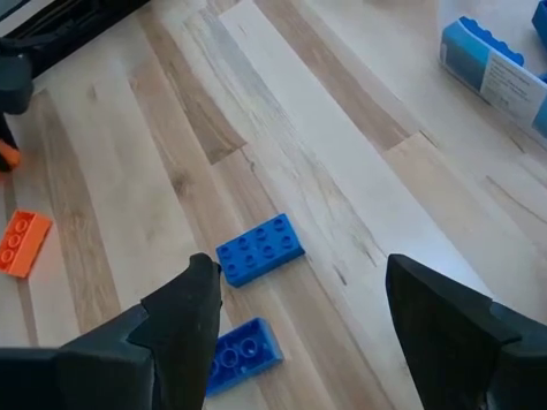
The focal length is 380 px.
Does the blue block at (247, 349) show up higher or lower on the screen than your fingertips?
Lower
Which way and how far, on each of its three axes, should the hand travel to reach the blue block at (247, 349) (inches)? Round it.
1 in left, 5 in down, 5 in forward
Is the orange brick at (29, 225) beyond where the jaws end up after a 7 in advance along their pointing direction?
Yes
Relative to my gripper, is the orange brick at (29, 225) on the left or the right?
Left
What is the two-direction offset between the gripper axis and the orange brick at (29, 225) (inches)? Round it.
10 in left, 4 in down
